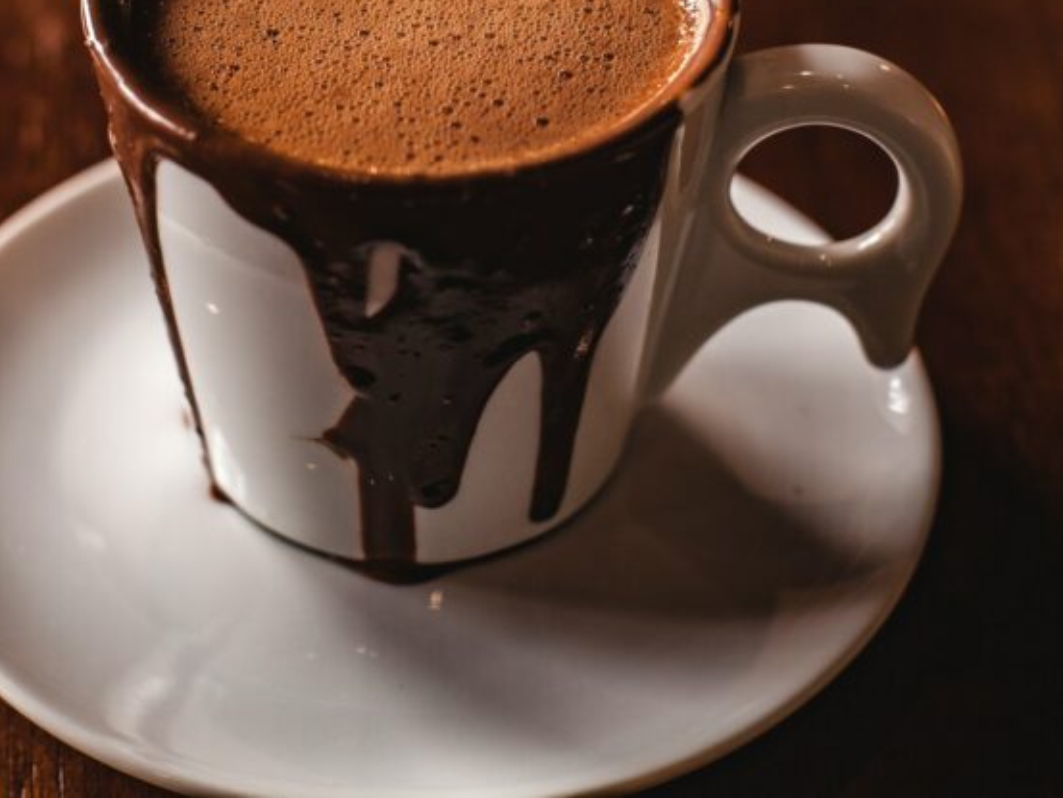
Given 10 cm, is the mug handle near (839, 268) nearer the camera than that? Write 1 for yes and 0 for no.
0
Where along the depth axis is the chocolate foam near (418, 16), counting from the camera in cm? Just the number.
31.3
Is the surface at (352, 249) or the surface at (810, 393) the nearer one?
surface at (352, 249)
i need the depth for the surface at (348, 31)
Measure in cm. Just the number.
31.1
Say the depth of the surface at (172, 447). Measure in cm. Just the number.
34.5
